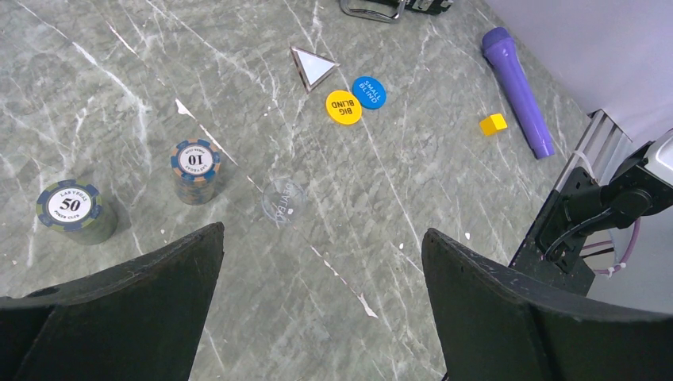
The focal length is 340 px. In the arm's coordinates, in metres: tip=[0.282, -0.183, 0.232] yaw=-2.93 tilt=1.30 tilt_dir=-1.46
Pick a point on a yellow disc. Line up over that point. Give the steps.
Yellow disc: at (342, 103)
Where the gripper would land: (253, 289)
Offset right in the image: about 0.089 m
Offset up in the image: about 0.240 m
Image right, in the arm's axes = (cos(yaw), sin(yaw)) = (cos(-2.93), sin(-2.93)) = (-0.978, -0.210)
Image up, in the arm's axes = (-sin(yaw), cos(yaw)) = (0.210, -0.978)
Move = offset right * image right + offset up * image up = 0.089 * (-0.978, -0.210) + 0.240 * (0.210, -0.978) = (-0.037, -0.253) m
New position = tip + move = (0.282, -0.183) + (-0.037, -0.253) = (0.245, -0.436) m
Length of the move = sqrt((-0.037)^2 + (-0.253)^2) = 0.256 m
Lined up already (within 0.02 m)? 0.256 >= 0.02, so no
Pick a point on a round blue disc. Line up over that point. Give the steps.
Round blue disc: at (367, 87)
Where the gripper would land: (253, 289)
Offset right in the image: about 0.126 m
Offset up in the image: about 0.275 m
Image right, in the arm's axes = (cos(yaw), sin(yaw)) = (cos(-2.93), sin(-2.93)) = (-0.978, -0.210)
Image up, in the arm's axes = (-sin(yaw), cos(yaw)) = (0.210, -0.978)
Move = offset right * image right + offset up * image up = 0.126 * (-0.978, -0.210) + 0.275 * (0.210, -0.978) = (-0.065, -0.295) m
New position = tip + move = (0.282, -0.183) + (-0.065, -0.295) = (0.217, -0.478) m
Length of the move = sqrt((-0.065)^2 + (-0.295)^2) = 0.302 m
Lined up already (within 0.02 m)? 0.302 >= 0.02, so no
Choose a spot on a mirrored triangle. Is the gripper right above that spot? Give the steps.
Mirrored triangle: at (314, 65)
Where the gripper would land: (253, 289)
Offset right in the image: about 0.048 m
Offset up in the image: about 0.286 m
Image right, in the arm's axes = (cos(yaw), sin(yaw)) = (cos(-2.93), sin(-2.93)) = (-0.978, -0.210)
Image up, in the arm's axes = (-sin(yaw), cos(yaw)) = (0.210, -0.978)
Move = offset right * image right + offset up * image up = 0.048 * (-0.978, -0.210) + 0.286 * (0.210, -0.978) = (0.013, -0.290) m
New position = tip + move = (0.282, -0.183) + (0.013, -0.290) = (0.295, -0.473) m
Length of the move = sqrt(0.013^2 + (-0.290)^2) = 0.290 m
Lined up (within 0.02 m)? 0.290 >= 0.02, so no
